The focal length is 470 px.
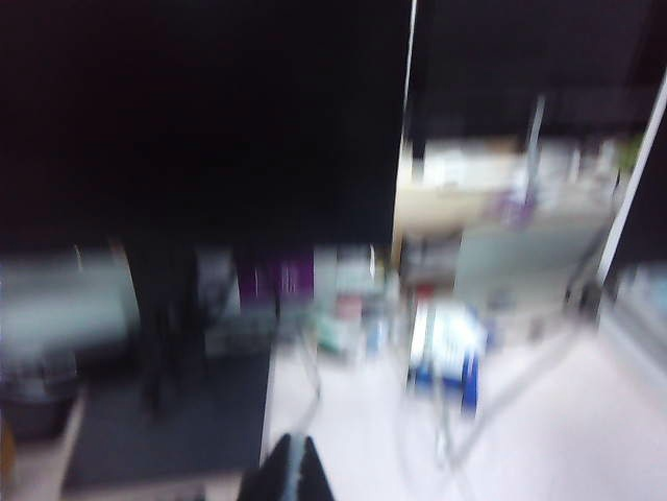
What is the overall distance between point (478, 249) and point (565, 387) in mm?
233

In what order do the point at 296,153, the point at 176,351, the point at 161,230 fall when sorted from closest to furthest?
the point at 296,153 → the point at 161,230 → the point at 176,351

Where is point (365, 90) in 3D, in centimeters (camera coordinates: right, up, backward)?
(1.9, 13.6, -39.8)

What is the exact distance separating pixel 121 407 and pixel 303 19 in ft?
1.758

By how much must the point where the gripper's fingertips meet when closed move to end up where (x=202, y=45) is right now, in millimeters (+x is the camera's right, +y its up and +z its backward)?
(-100, 199, -276)

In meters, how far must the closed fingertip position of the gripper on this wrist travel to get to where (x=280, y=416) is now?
0.574

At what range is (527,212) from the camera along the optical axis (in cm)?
83.6

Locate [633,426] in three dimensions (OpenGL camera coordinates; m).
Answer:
(0.384, -0.231, -0.628)

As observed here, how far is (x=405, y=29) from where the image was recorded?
0.374 metres

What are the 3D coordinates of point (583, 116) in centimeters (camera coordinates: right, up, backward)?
(43.1, 24.2, -85.2)

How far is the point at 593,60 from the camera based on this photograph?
0.802 m

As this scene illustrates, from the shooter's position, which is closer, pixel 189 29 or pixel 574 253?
pixel 189 29

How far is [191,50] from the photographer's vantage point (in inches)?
14.67

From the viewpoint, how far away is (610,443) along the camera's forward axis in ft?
1.984

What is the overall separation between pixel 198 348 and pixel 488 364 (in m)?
0.426

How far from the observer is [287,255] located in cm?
48.5

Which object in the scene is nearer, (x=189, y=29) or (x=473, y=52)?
(x=189, y=29)

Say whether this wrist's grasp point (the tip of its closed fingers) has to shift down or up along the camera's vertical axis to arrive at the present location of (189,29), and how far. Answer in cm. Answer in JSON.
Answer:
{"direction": "up", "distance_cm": 20.8}

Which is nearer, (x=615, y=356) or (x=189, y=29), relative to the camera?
(x=189, y=29)

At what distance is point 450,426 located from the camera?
2.049 feet

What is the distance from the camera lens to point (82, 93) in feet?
1.262

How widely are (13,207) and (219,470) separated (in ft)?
1.173

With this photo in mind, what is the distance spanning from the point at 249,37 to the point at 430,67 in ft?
1.554

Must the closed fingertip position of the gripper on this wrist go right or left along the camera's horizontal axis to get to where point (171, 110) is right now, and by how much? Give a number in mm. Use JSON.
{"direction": "left", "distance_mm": 134}

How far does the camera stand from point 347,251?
19.25 inches

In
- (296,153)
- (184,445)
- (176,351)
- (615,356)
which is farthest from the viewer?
(615,356)

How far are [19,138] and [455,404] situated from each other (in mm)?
569
